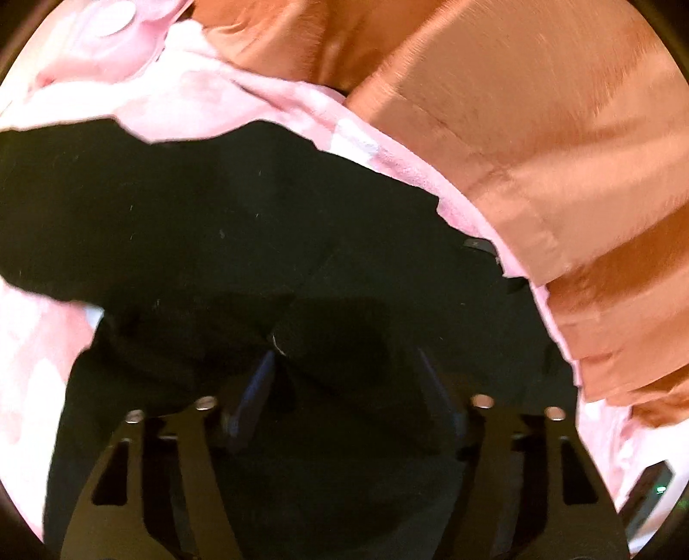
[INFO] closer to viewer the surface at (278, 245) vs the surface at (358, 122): The surface at (278, 245).
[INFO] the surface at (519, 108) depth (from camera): 5.3 inches.
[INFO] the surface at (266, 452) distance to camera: 3.7 inches.
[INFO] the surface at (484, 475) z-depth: 1.7 inches.
